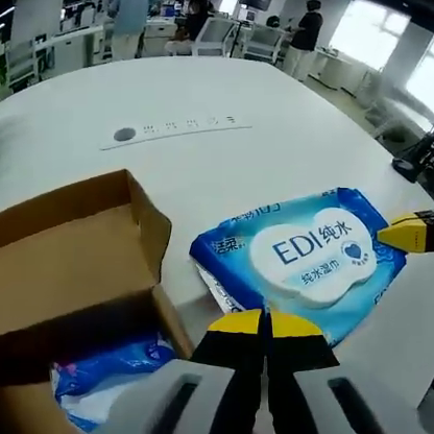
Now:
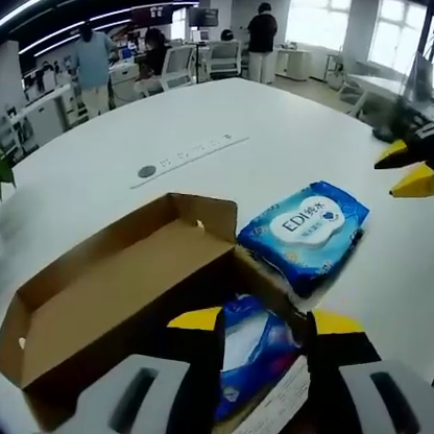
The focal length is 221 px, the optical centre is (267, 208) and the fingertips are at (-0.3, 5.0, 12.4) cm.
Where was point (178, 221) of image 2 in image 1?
[126, 208]
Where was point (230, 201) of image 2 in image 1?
[166, 218]
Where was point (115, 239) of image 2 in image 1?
[57, 208]
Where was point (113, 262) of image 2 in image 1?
[51, 235]
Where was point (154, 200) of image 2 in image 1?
[109, 174]
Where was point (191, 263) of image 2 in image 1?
[111, 282]
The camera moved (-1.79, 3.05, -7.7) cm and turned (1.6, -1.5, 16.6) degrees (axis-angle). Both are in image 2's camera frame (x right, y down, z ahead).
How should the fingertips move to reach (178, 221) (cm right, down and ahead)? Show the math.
Match in image 1: (126, 208)
Lens distortion: too large to triangulate
Depth ≈ 28.4 cm
Right of the camera ≈ -12.1 cm
Down from the camera ≈ 1.7 cm
From the fingertips = (right, down, depth) − fingertips = (-12.1, 1.7, 28.4) − (-0.3, 5.0, 12.4) = (-11.8, -3.3, 16.0) cm
Between the fingers? no
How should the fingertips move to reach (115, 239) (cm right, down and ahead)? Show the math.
Match in image 1: (57, 208)
Lens distortion: too large to triangulate
Depth ≈ 24.3 cm
Right of the camera ≈ -20.4 cm
Down from the camera ≈ 4.1 cm
From the fingertips = (right, down, depth) − fingertips = (-20.4, 4.1, 24.3) − (-0.3, 5.0, 12.4) = (-20.1, -0.9, 11.9) cm
Between the fingers? no
